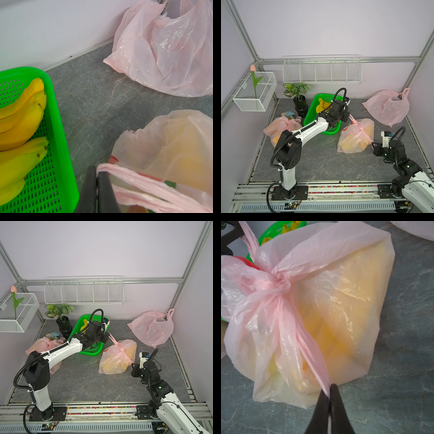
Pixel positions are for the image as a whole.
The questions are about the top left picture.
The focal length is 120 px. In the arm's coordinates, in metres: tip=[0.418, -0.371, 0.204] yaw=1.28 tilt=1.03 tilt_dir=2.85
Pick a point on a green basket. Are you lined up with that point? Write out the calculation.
Green basket: at (55, 118)
Spot straight below the gripper: (92, 180)
Offset right in the picture ≈ -0.066 m
Offset up in the picture ≈ 0.085 m
Picture right, in the arm's axes = (cos(yaw), sin(yaw)) = (cos(1.28), sin(1.28)) = (0.287, 0.958)
Picture up, in the arm's axes = (-sin(yaw), cos(yaw)) = (-0.958, 0.287)
Move = offset right × picture right + offset up × picture up = -0.066 × (0.287, 0.958) + 0.085 × (-0.958, 0.287) = (-0.100, -0.039) m
Target = tip + move = (0.418, -0.371) + (-0.100, -0.039) = (0.318, -0.410) m
Length of the move = √((-0.100)² + (-0.039)²) = 0.107 m
Lined up (within 0.02 m)? 0.107 ≥ 0.02, so no
